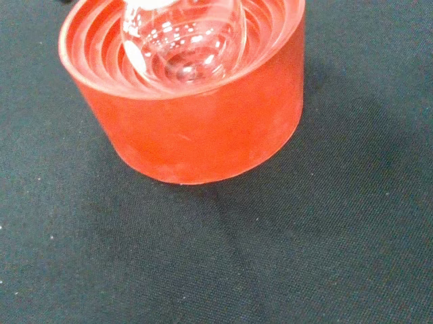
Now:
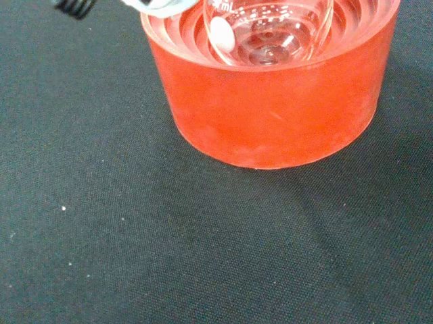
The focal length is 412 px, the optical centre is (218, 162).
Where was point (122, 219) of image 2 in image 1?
[52, 237]
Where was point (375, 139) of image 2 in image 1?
[295, 152]
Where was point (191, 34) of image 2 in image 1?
[114, 55]
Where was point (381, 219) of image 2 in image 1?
[290, 233]
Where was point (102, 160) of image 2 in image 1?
[39, 179]
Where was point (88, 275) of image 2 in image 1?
[16, 293]
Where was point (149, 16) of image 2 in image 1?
[67, 42]
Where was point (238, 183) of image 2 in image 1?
[163, 199]
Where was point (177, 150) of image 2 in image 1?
[110, 167]
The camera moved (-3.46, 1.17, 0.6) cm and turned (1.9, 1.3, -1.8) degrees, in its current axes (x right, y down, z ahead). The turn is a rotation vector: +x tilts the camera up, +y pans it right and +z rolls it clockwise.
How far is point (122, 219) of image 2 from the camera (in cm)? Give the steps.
Match in image 1: (52, 237)
Lens distortion: small
Without the rotation = (52, 237) rotated by (-1.9, -1.3, 1.8) degrees = (37, 246)
Disparity in x = 37 - 122 = -85 px
Pixels from centre = 37 - 218 = -181 px
Depth = (focal length * move right - pixels from centre * move ahead) / disparity = (412 * (-3.46) - (-181) * 0.6) / (-85) = (-1425.52 - (-108.6)) / (-85) = -1316.92 / (-85) = 15.5 cm
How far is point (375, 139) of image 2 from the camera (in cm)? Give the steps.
Match in image 1: (295, 152)
Lens distortion: small
Without the rotation = (295, 152) rotated by (-1.9, -1.3, 1.8) degrees = (285, 168)
Disparity in x = 285 - 375 = -90 px
Pixels from centre = 285 - 218 = 67 px
Depth = (focal length * move right - pixels from centre * move ahead) / disparity = (412 * (-3.46) - 67 * 0.6) / (-90) = (-1425.52 - 40.2) / (-90) = -1465.72 / (-90) = 16.3 cm
